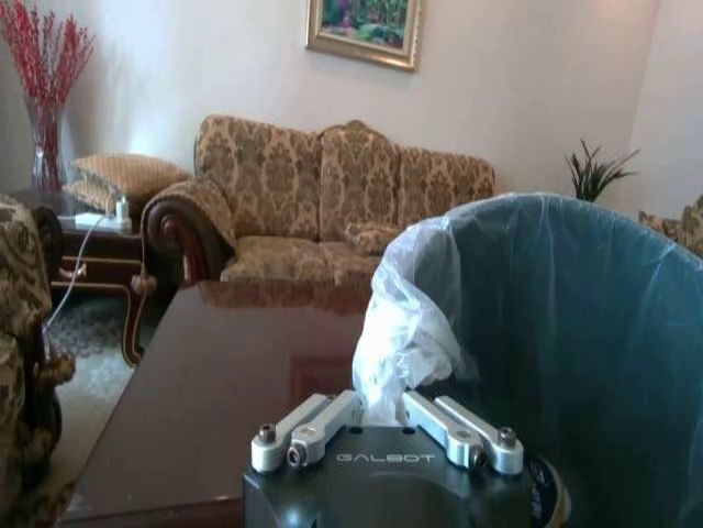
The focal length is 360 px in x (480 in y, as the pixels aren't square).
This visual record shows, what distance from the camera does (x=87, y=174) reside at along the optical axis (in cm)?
186.4

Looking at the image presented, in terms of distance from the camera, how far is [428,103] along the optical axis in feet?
8.930

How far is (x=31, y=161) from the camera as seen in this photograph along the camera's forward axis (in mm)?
2162

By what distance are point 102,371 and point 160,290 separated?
39.1 centimetres

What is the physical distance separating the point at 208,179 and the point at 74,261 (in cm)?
75.2

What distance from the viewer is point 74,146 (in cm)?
220.4

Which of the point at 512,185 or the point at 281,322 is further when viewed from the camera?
the point at 512,185

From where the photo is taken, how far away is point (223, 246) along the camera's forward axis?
5.581 ft

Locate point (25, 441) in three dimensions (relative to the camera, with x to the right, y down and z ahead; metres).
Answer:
(-0.964, 0.388, 1.037)

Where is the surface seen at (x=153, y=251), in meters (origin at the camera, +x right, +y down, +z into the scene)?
(-0.934, -0.047, 1.635)

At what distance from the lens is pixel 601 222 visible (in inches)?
9.43

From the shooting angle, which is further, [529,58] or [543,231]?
[529,58]

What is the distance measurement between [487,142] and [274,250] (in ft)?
6.362

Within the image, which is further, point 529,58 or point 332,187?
point 529,58

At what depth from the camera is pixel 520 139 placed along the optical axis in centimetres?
296.8

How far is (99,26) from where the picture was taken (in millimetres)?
2124

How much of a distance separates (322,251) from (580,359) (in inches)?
74.02
